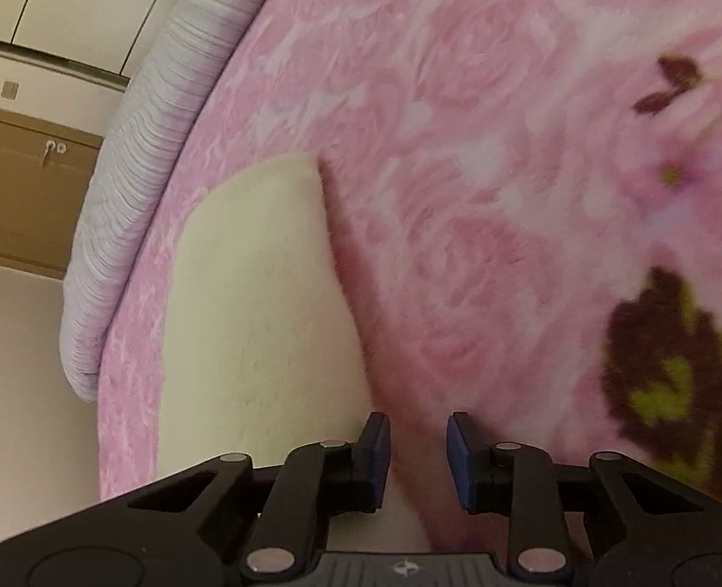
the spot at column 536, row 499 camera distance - 2.8 inches.
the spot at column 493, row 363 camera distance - 6.2 inches.
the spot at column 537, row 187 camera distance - 6.3 inches.
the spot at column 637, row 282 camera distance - 4.7 inches.
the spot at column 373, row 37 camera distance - 12.2 inches.
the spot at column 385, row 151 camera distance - 9.9 inches.
